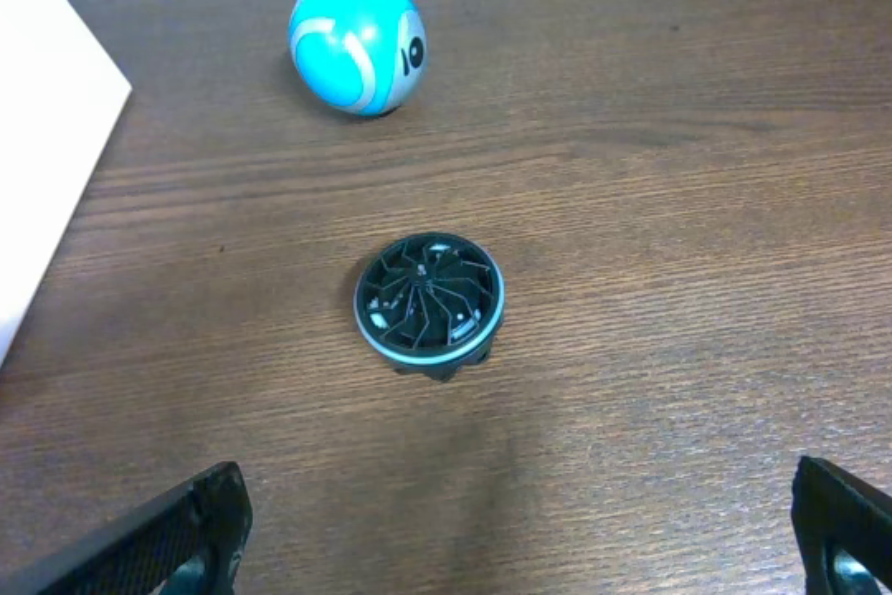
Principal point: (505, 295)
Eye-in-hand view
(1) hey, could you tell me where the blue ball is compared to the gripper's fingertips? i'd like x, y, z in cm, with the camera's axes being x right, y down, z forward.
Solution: (-6.1, -14.0, 12.4)
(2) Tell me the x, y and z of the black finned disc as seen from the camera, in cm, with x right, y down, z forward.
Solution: (-2.6, 0.3, 18.5)
